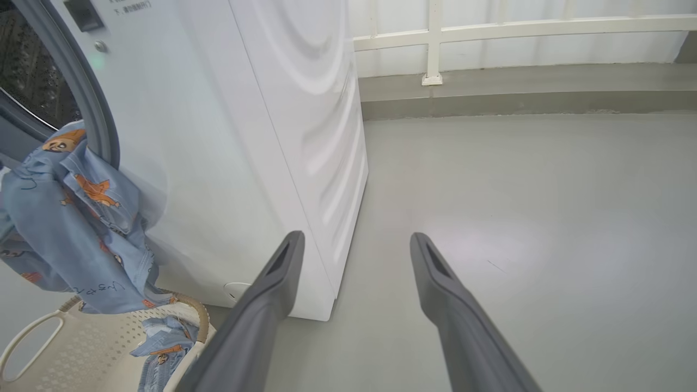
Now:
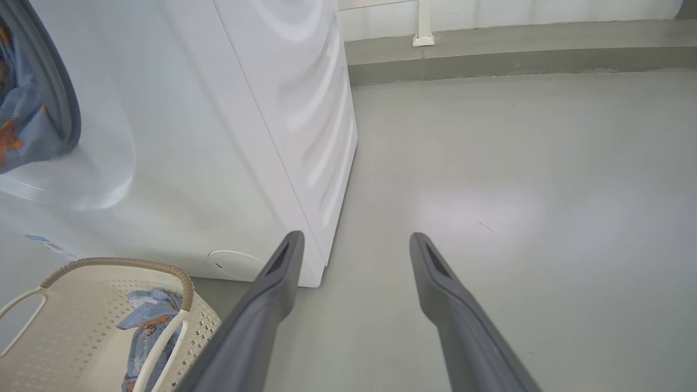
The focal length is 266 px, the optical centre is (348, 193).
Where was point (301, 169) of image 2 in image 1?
[317, 208]
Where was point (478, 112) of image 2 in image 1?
[485, 150]
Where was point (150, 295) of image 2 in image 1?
[164, 323]
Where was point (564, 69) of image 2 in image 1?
[569, 110]
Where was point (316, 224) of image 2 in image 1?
[328, 259]
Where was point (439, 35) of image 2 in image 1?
[446, 75]
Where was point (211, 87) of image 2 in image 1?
[246, 145]
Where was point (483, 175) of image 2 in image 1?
[490, 213]
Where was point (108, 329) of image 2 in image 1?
[118, 353]
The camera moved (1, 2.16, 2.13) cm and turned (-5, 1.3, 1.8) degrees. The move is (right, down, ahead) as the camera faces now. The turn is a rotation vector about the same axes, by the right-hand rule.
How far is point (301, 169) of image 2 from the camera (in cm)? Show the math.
Match in image 1: (317, 208)
Lens distortion: small
Without the rotation = (317, 208) rotated by (5, -1.3, -1.8) degrees = (311, 186)
Shift in y = 186 − 169 = 17 px
Pixels from centre = 186 − 193 = -7 px
Depth = (focal length × move down − pixels from centre × move ahead) / shift = (266 × 2.16 − (-7) × 2.13) / 17 = (574.56 − (-14.91)) / 17 = 589.47 / 17 = 34.7 cm
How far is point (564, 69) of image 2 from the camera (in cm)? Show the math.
Match in image 1: (569, 110)
Lens distortion: too large to triangulate
Depth by eye ≈ 76.7 cm
